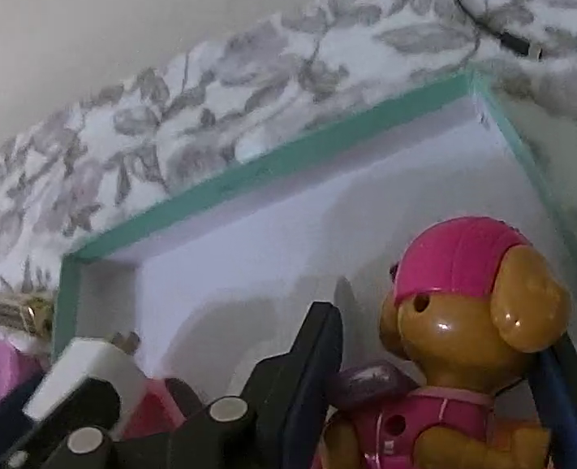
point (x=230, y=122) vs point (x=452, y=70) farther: point (x=230, y=122)
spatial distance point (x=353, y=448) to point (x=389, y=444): 0.9 cm
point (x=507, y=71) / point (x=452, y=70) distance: 2.9 cm
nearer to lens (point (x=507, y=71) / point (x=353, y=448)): point (x=353, y=448)
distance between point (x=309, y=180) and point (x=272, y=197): 2.0 cm
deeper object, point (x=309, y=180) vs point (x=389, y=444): point (x=309, y=180)
